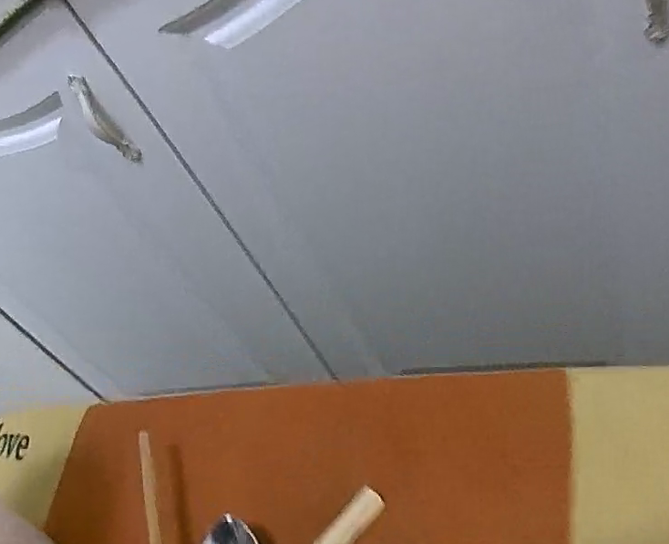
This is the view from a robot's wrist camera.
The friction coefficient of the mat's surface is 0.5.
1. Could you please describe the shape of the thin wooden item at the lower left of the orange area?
It is long, thin and straight, like a stick.
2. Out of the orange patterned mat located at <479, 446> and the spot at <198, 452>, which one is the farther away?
the spot at <198, 452>
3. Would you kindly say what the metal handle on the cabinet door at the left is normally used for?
It is normally used for pulling the cabinet door open and closed.
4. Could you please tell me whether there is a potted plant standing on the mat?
No, there is no potted plant on the mat.
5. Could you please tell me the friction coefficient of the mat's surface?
The friction coefficient of the mat's surface is 0.5.
